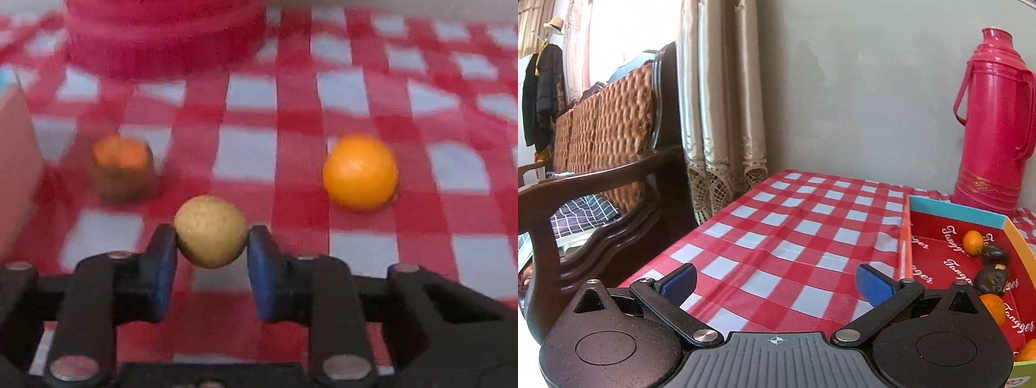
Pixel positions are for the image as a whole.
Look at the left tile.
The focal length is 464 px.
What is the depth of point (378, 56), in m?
0.31
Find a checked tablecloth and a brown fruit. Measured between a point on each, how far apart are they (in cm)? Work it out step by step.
Checked tablecloth: at (503, 203), depth ≈ 19.4 cm
Brown fruit: at (124, 172), depth ≈ 19.9 cm
Offset in the image plane ≈ 18.3 cm
Depth offset = 19.9 - 19.4 = 0.5 cm
Total distance = sqrt(offset in the image plane^2 + depth offset^2) = sqrt(18.3^2 + 0.5^2) = 18.3 cm
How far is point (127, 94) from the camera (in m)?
0.28
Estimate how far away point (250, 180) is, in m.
0.22
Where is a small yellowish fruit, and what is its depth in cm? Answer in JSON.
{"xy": [210, 231], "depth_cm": 12.6}
